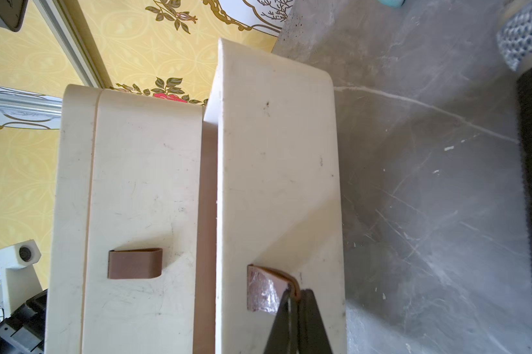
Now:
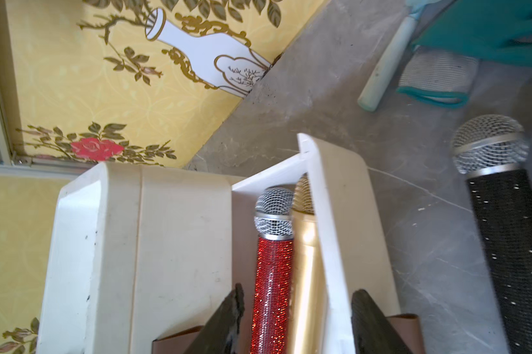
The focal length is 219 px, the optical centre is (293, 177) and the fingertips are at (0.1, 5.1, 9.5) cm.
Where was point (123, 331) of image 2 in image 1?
[79, 235]
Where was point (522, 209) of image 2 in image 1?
out of view
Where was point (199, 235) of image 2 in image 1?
[160, 162]
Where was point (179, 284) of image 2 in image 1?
[137, 205]
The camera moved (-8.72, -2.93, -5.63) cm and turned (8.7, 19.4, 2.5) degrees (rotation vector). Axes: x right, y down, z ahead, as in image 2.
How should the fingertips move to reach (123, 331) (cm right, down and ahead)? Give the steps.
In image 1: (79, 235)
Lens distortion: small
Corrected for the turn = (79, 235) rotated by (-8.7, -19.4, -2.5) degrees = (-181, 344)
Disparity in x = -181 − 123 = -304 px
Pixels from centre = -181 − 293 = -474 px
Depth = (focal length × move right − pixels from centre × move ahead) / disparity = (219 × (-8.72) − (-474) × (-5.63)) / (-304) = (-1909.68 − 2668.62) / (-304) = -4578.3 / (-304) = 15.1 cm
Right of the camera ≈ -11.8 cm
Down from the camera ≈ 9.9 cm
Offset = (right, down, depth) − fingertips = (-11.8, 9.9, 15.1) − (0.1, 5.1, 9.5) = (-11.9, 4.8, 5.6) cm
Between the fingers? no
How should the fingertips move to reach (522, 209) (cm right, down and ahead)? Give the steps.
In image 1: out of view, so can't triangulate
Estimated depth ≈ 16.2 cm
Right of the camera ≈ 17.0 cm
Down from the camera ≈ 2.2 cm
Offset = (right, down, depth) − fingertips = (17.0, 2.2, 16.2) − (0.1, 5.1, 9.5) = (16.9, -2.9, 6.7) cm
Between the fingers? no
